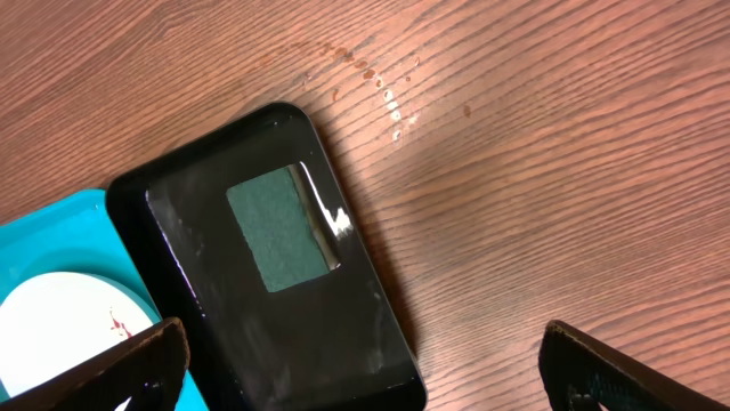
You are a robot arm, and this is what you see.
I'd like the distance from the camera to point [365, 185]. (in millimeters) Close to 306 mm.
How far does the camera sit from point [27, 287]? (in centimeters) Estimated at 36 cm.
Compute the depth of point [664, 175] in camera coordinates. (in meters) Estimated at 0.27 m.
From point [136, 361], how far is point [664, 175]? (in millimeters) Around 342 mm.
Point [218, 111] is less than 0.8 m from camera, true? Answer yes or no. yes
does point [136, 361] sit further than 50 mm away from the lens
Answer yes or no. yes
